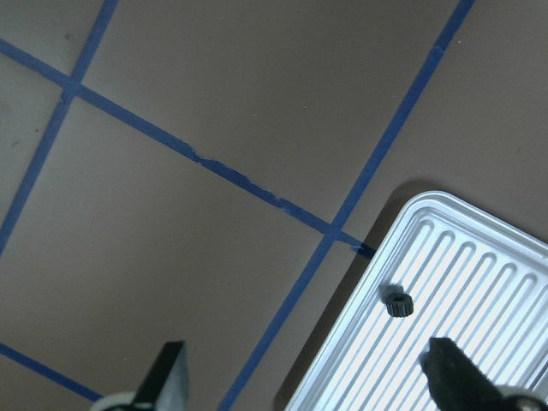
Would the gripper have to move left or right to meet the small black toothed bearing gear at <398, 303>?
Right.
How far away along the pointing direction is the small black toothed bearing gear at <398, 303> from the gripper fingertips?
15.5 cm.
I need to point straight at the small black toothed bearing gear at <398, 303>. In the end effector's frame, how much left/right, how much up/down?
Right 8.6 cm and down 3.8 cm.
